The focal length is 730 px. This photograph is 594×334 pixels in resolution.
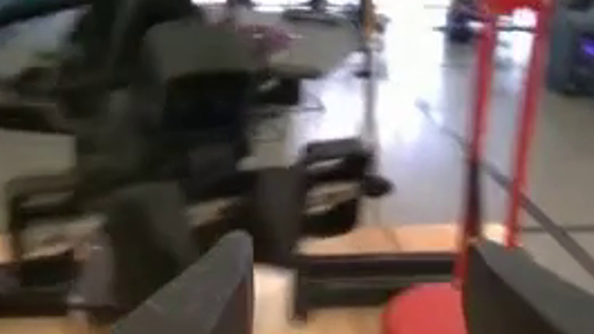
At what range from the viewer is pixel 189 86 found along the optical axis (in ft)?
1.08

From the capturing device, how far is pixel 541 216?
2.99 meters

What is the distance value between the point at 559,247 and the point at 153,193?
2653 millimetres

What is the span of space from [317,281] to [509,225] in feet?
0.66

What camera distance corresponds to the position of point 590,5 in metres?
4.56

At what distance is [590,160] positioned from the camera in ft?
12.09

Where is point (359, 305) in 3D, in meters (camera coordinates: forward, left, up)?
(0.662, -0.058, -0.128)

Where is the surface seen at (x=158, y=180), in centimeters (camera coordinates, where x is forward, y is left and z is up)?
(34.1, 6.5, -0.6)

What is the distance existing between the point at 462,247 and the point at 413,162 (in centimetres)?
292.8

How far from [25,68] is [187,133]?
1.02m

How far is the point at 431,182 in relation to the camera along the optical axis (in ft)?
10.49

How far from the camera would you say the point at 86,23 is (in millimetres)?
378

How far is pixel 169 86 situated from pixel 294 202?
8.4 cm

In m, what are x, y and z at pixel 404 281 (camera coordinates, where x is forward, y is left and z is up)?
(0.679, -0.101, -0.108)

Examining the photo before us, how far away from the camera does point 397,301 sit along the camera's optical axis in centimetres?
61.9

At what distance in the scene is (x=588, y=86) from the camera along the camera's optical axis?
15.281ft

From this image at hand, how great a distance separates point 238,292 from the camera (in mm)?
88

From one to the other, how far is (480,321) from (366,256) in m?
0.63
